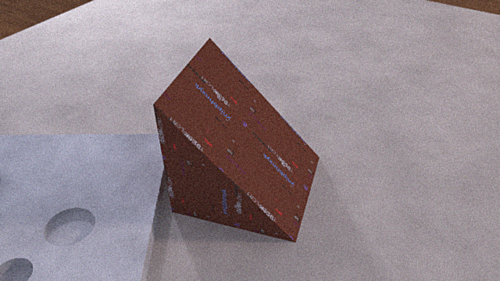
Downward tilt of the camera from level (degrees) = 40
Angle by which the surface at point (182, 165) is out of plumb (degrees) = 0
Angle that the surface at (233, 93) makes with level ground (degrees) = 46
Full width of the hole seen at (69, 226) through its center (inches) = 1.7
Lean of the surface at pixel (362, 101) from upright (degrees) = 90
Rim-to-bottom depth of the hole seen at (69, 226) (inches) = 0.2
